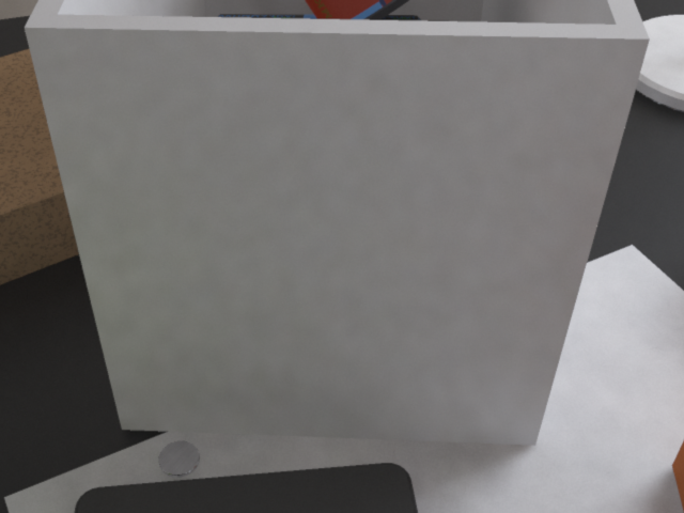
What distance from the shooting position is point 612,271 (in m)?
0.537

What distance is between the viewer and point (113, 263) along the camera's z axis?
372 millimetres

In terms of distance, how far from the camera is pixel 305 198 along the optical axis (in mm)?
346

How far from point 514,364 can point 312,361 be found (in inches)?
3.47

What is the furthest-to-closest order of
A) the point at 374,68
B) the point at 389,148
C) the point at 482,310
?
the point at 482,310 → the point at 389,148 → the point at 374,68

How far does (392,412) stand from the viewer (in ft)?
1.426

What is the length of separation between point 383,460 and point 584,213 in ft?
0.531

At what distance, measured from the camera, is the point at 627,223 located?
571mm

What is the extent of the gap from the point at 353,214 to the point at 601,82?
0.100m

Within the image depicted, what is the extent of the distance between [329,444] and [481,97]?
203 millimetres

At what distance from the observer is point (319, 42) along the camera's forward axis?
0.300 metres

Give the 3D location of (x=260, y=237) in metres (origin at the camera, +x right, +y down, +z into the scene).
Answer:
(-0.032, -0.007, 0.360)

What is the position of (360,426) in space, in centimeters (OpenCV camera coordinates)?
(0.9, 8.1, 44.3)

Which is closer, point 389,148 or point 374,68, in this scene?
point 374,68

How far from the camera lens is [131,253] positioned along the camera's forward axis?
1.206 ft

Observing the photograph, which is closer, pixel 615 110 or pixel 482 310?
pixel 615 110

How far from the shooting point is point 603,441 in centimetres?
45.2
